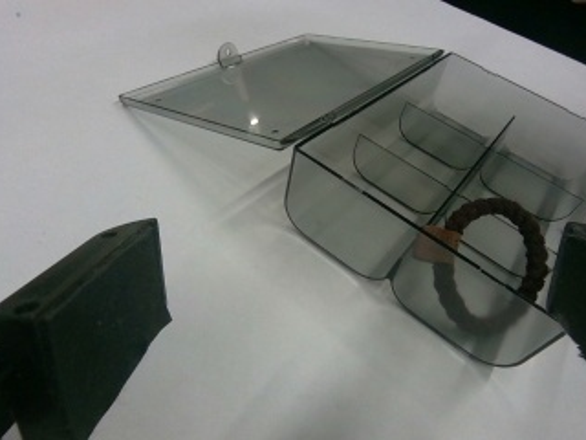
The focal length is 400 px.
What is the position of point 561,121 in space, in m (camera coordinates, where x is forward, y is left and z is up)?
(0.252, -0.179, 0.065)

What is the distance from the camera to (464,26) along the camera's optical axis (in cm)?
45.8

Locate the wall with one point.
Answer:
[489, 266]

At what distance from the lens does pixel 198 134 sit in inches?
9.19

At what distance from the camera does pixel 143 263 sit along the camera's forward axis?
81 mm

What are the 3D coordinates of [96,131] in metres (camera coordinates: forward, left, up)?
(0.220, 0.106, 0.048)

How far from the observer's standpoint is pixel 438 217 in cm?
21.0

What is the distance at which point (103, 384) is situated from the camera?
7.1cm

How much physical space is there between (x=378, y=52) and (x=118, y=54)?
217 mm

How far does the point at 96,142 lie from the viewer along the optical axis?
21.5cm

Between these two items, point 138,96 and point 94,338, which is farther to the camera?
point 138,96

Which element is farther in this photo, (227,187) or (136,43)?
(136,43)

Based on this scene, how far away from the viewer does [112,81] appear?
0.835ft

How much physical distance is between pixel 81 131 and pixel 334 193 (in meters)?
0.145

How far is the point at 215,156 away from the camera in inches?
8.77

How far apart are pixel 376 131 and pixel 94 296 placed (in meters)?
0.201

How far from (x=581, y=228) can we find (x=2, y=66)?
298 millimetres

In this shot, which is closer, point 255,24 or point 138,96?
point 138,96
